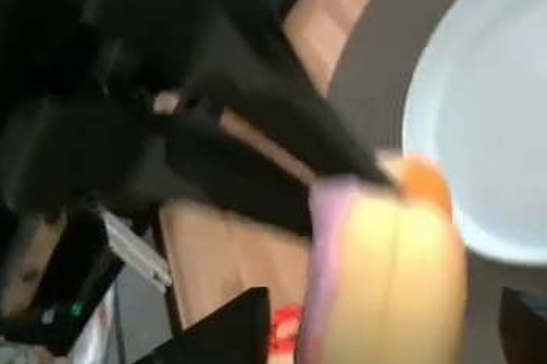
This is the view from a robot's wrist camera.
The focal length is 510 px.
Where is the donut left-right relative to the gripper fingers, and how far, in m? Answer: Estimate: 0.006 m to the left.
